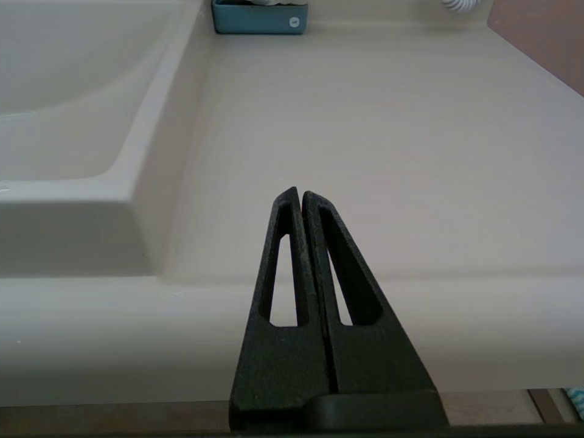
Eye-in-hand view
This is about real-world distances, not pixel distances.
Operator: Straight-line distance, the point at (564, 53) to the point at (73, 364)?
Robot: About 73.7 cm, straight-line.
Operator: Straight-line distance, the point at (168, 37) to the point at (323, 23)?
Robot: About 20.9 cm, straight-line.
Operator: Straight-line distance, the point at (200, 79) to the point at (484, 236)?
Robot: About 27.4 cm, straight-line.
Operator: I need to know: is the point at (564, 53) nearer the camera than the point at (200, 79) is?
Robot: no
Operator: If I'm looking through this camera, how far away is the point at (73, 364)?
Robot: I'd say 18.2 cm.
